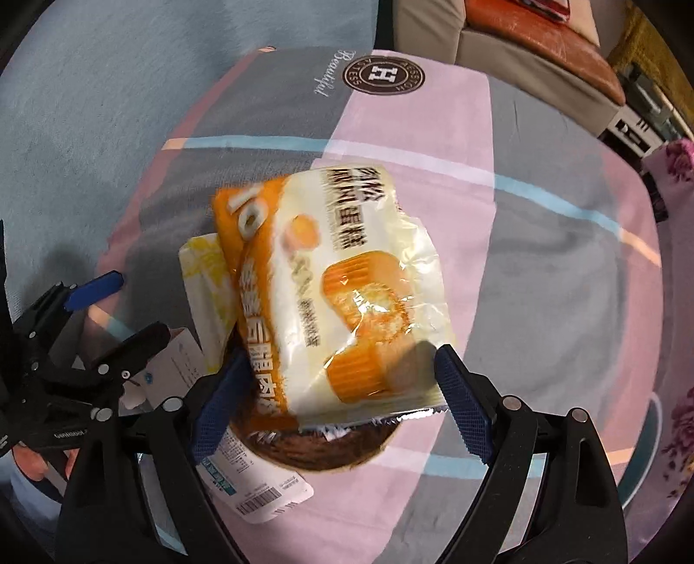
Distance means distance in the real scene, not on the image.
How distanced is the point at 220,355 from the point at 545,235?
0.23 m

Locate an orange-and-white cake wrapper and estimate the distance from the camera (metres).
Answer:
[343,295], 0.101 metres

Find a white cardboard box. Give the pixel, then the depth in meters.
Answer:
(260, 490), 0.120 meters

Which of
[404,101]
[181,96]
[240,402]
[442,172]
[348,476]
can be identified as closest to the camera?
[240,402]

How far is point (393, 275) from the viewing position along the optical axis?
105 mm

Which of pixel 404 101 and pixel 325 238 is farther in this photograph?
pixel 404 101

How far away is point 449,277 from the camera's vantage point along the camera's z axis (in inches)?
6.22

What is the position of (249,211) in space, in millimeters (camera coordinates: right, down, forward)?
(-38, -28, 103)

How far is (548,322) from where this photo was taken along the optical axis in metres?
0.14

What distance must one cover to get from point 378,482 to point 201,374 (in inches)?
5.10

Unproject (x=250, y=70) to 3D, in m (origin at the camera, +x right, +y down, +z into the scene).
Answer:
(-0.114, -0.257, 0.238)

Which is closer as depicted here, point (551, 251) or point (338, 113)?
point (551, 251)

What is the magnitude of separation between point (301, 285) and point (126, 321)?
19.8 centimetres

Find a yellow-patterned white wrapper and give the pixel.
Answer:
(208,286)

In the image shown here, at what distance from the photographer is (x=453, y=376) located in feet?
0.29

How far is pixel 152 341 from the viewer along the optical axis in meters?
0.12

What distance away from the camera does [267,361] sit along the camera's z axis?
96 millimetres

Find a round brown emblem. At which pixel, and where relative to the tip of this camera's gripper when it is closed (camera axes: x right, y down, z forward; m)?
(384, 76), offset (0.041, -0.242, 0.080)

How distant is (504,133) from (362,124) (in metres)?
0.13

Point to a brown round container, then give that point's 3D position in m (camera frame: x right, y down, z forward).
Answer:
(321, 451), at (-0.012, 0.093, 0.123)

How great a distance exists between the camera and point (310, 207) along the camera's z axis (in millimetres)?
105

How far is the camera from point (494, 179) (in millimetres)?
169

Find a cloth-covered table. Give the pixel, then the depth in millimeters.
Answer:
(542, 269), 150 millimeters
